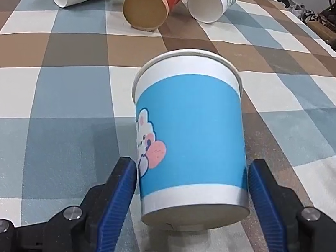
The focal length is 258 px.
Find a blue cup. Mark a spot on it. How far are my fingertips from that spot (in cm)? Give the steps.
Where the fingertips would meet: pixel (191, 163), depth ≈ 13.1 cm
Blue cup: pixel (190, 135), depth ≈ 11.5 cm
Ahead = object depth − fingertip depth = 11.5 − 13.1 = -1.6 cm
Right of the fingertips ≈ -0.1 cm
Down from the fingertips ≈ -1.7 cm
Total distance = √(ahead² + right² + down²) = √((-1.6)² + (-0.1)² + (-1.7)²) = 2.3 cm
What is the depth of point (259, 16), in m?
0.465
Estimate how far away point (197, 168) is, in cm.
10.6
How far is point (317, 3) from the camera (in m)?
2.164
